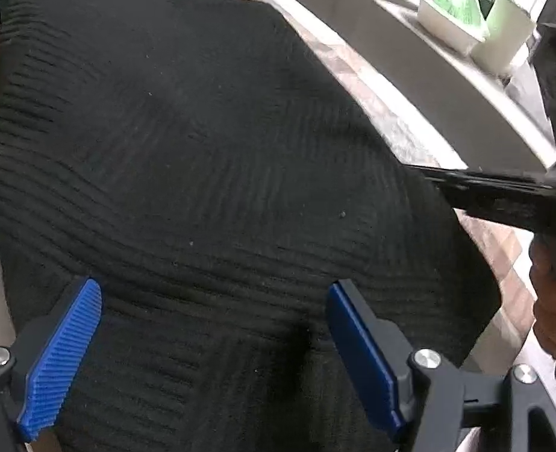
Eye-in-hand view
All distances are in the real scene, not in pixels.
the spot at pixel (x=184, y=226) to the spot at pixel (x=314, y=319) straight line - 2.5 inches
line length the spot at pixel (x=327, y=397) to the spot at pixel (x=183, y=284) - 2.8 inches
the spot at pixel (x=107, y=102) camera range - 6.1 inches
the spot at pixel (x=183, y=284) camera depth - 5.4 inches
depth to the spot at pixel (x=75, y=184) - 5.1 inches
depth reading for the spot at pixel (x=184, y=226) - 5.9 inches
the spot at pixel (x=88, y=75) minus the spot at pixel (x=327, y=397) depth - 1.0 inches
the spot at pixel (x=314, y=319) distance to camera - 5.6 inches
